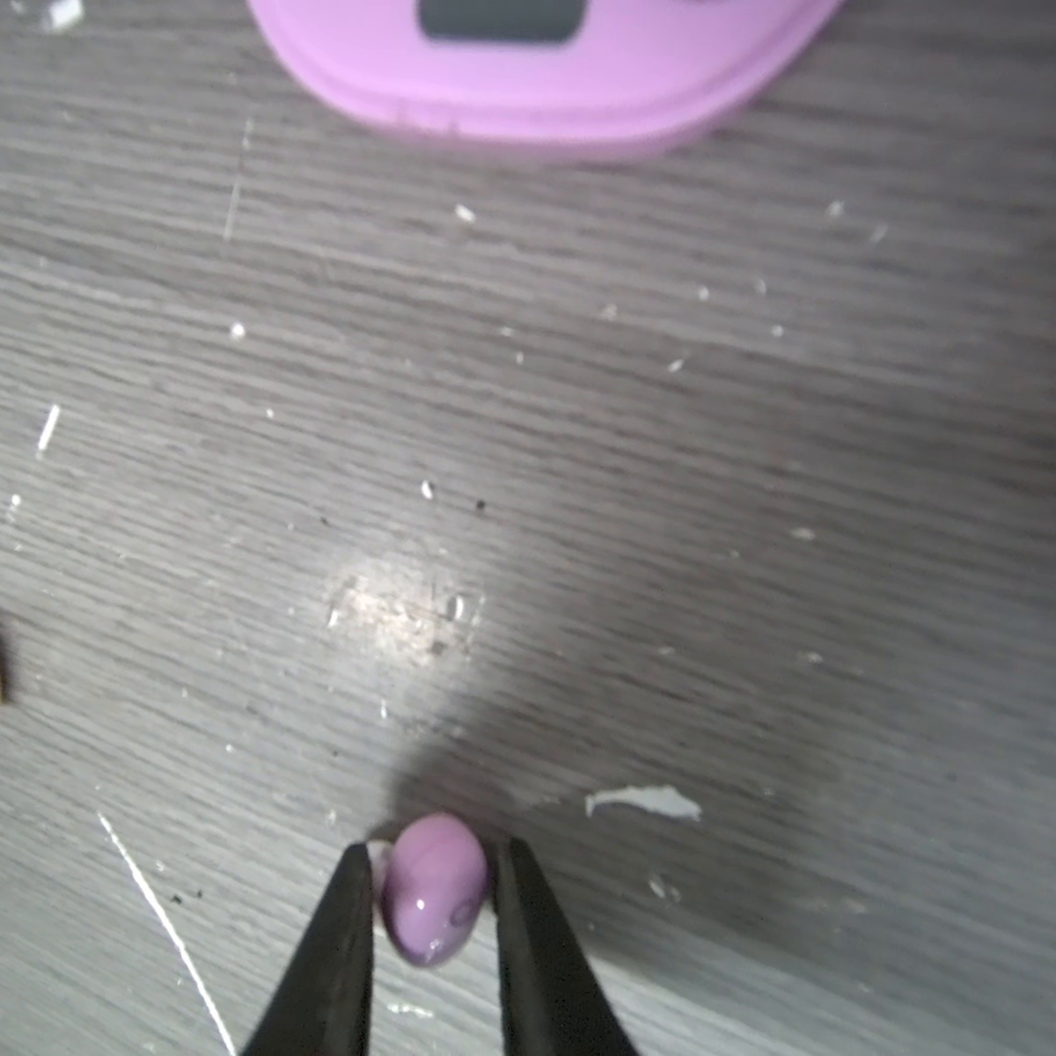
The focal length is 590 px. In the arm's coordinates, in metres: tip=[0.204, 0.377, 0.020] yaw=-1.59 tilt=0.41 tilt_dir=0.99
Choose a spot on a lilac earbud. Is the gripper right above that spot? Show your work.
Lilac earbud: at (436, 900)
Where the gripper would land: (433, 871)
Offset right in the image ≈ 0.002 m
Offset up in the image ≈ 0.001 m
Image right, in the arm's axes = (cos(yaw), sin(yaw)) = (cos(-1.59), sin(-1.59)) = (-0.019, -1.000)
Image up, in the arm's axes = (-sin(yaw), cos(yaw)) = (1.000, -0.019)
Move = offset right · image right + offset up · image up = 0.002 · (-0.019, -1.000) + 0.001 · (1.000, -0.019) = (0.001, -0.002) m
Goal = tip + move = (0.204, 0.377) + (0.001, -0.002) = (0.205, 0.375) m
Length of the move = √(0.001² + (-0.002)²) = 0.002 m
Lined up (within 0.02 m)? 0.002 < 0.02, so yes
